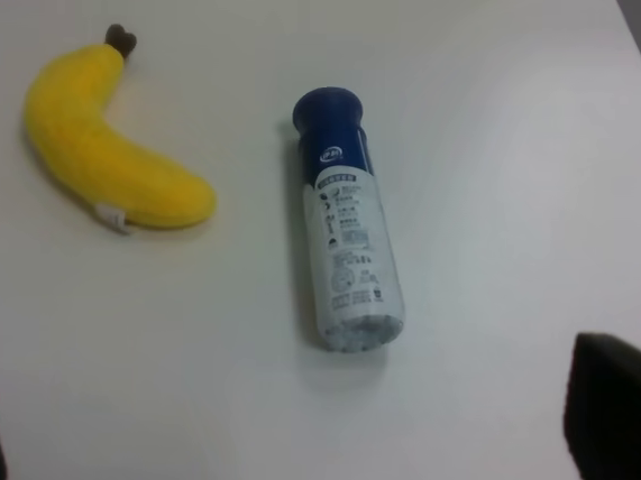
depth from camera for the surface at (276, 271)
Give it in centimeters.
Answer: ~42.0 cm
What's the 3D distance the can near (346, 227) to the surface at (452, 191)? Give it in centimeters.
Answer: ~11.4 cm
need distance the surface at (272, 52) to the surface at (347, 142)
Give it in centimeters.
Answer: ~15.3 cm
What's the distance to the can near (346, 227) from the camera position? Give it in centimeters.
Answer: ~38.3 cm
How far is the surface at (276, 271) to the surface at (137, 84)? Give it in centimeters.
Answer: ~18.7 cm
